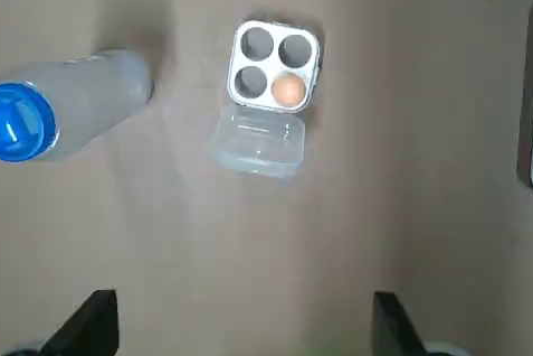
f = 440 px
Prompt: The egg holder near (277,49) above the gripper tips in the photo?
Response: yes

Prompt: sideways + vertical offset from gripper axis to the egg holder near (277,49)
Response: right by 0.9 cm / up by 13.3 cm

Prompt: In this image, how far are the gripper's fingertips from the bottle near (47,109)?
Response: 27.9 cm

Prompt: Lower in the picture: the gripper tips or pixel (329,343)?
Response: pixel (329,343)

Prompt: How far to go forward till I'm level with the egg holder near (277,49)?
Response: 39.3 cm

